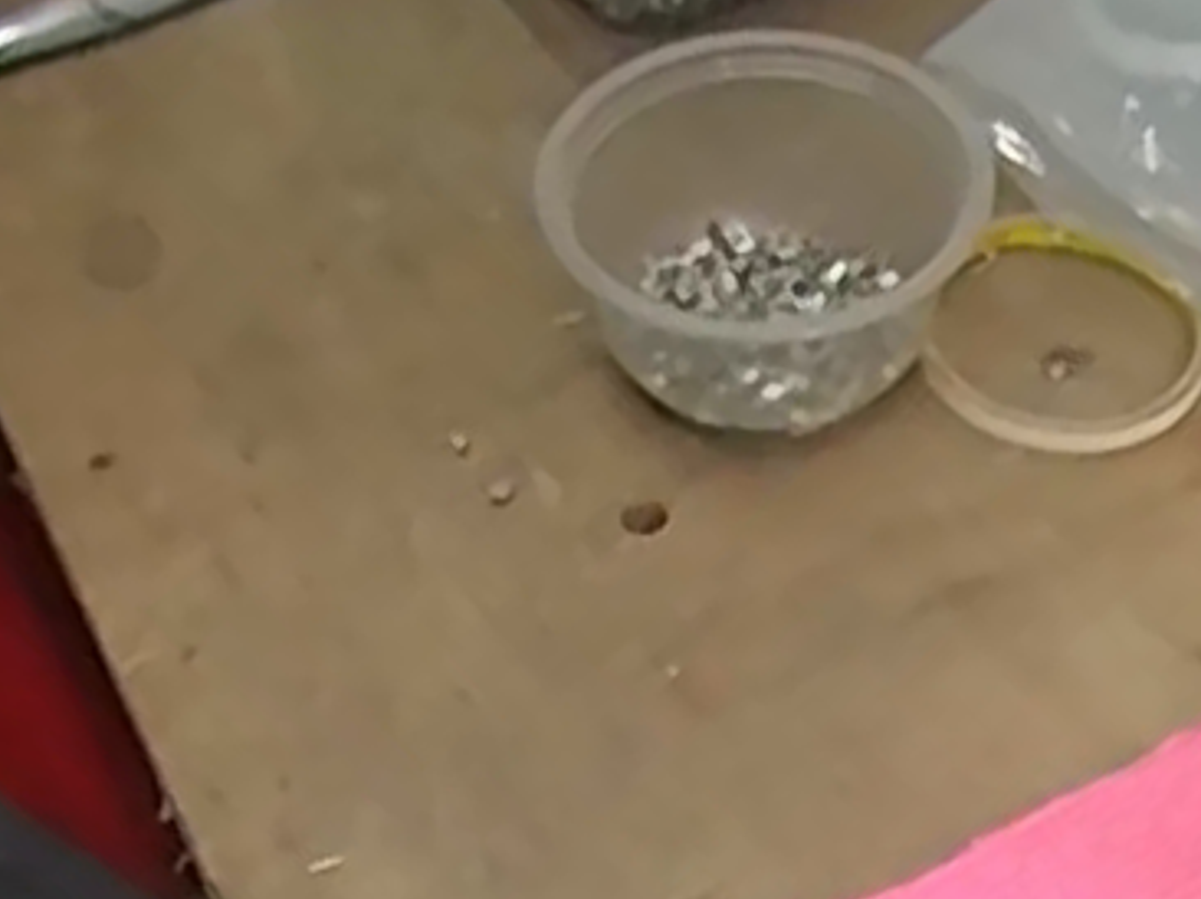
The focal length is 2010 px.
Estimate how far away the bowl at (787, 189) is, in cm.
54.0
